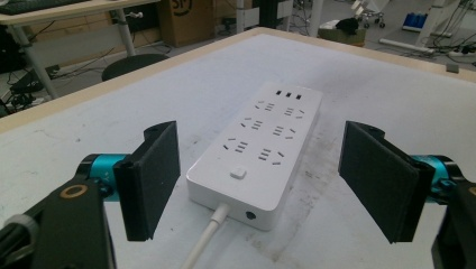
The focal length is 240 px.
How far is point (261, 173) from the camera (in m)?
0.221
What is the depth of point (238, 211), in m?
0.206
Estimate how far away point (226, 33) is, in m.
3.056
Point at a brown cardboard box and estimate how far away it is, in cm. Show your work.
Pixel: (185, 15)
Edge pixels: (159, 23), (213, 23)
Size in the image = 213 - 159 = 54 px
Physical size ~ 60.3 cm
Distance from the camera = focal length * physical size / size in the image = 240 * 60.3 / 54 = 268.0 cm
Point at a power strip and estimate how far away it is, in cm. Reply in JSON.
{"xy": [240, 176], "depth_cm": 21.5}
